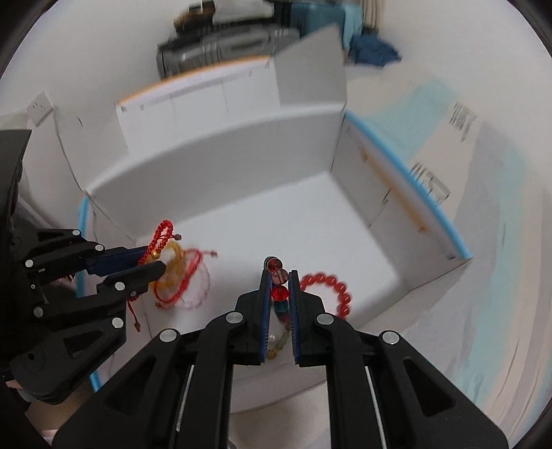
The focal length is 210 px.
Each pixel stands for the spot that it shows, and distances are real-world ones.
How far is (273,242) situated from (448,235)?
7.95 inches

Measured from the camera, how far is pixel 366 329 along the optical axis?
188mm

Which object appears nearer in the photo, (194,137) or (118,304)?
(118,304)

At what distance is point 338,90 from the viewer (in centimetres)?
22.7

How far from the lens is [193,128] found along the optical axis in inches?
14.44

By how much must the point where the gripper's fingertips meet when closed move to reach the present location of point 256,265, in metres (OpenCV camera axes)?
(-0.031, 0.012, 0.122)

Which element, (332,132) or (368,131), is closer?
(368,131)

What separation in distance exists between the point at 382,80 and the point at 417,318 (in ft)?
2.574

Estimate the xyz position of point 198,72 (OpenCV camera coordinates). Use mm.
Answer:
(-163, -299, 314)

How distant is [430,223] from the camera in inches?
6.78

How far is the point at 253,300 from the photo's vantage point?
93 mm

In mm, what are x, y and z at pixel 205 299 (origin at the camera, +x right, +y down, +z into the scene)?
(-89, 87, 226)

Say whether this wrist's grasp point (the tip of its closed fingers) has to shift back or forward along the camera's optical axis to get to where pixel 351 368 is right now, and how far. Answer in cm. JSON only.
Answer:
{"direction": "back", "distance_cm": 7.6}

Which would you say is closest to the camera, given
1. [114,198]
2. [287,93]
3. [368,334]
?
[368,334]

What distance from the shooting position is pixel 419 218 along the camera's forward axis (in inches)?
7.29

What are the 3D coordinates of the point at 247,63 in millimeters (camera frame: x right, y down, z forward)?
(-68, -328, 338)

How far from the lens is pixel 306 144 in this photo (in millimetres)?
261

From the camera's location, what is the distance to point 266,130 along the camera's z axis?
8.68 inches

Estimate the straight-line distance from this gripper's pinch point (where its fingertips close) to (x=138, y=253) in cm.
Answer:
11.5

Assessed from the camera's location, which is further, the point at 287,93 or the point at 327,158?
the point at 287,93

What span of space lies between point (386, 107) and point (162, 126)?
1.844 feet

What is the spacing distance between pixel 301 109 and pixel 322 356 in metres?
0.241

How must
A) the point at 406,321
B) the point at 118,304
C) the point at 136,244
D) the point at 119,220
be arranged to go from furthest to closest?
the point at 136,244 > the point at 119,220 > the point at 406,321 > the point at 118,304

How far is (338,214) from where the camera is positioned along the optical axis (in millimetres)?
290

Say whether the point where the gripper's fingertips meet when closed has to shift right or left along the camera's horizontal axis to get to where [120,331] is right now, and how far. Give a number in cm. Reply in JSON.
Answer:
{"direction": "left", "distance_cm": 8.8}

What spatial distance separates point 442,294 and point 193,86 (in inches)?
19.05

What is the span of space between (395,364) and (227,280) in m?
0.215
